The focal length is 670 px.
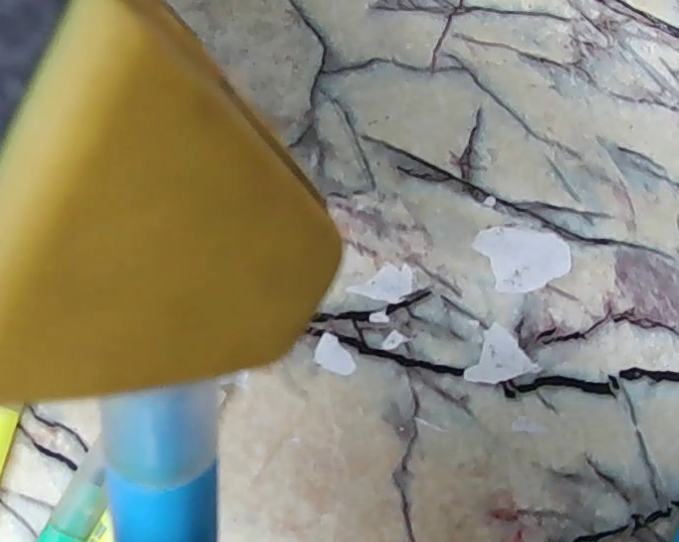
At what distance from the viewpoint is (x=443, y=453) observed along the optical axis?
20.8 centimetres

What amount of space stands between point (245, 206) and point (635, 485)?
0.202 meters

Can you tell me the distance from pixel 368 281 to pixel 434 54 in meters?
0.099

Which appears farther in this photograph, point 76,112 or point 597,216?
point 597,216

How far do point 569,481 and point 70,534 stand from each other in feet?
0.528

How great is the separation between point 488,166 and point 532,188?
1.9cm

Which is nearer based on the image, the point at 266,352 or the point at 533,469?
the point at 266,352

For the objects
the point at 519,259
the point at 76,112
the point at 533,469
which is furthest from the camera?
the point at 519,259

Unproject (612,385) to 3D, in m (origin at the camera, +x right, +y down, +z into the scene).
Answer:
(0.096, 0.041, 0.213)

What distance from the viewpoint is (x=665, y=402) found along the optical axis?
0.689 ft

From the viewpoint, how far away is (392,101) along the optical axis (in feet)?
0.825

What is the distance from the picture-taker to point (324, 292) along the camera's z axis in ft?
0.224

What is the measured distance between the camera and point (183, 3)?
0.272 metres

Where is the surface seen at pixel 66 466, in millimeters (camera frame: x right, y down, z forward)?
(-89, 69, 207)

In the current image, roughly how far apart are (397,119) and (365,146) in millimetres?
17

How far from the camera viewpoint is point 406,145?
245 mm

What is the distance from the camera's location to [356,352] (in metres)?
0.220

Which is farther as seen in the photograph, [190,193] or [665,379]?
[665,379]

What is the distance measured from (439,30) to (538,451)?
0.168m

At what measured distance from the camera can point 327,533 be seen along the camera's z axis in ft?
0.657

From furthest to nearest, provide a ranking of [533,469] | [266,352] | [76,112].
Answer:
[533,469] → [266,352] → [76,112]

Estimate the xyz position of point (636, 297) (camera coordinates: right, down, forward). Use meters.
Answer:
(0.109, 0.012, 0.223)

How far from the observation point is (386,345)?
0.722 ft
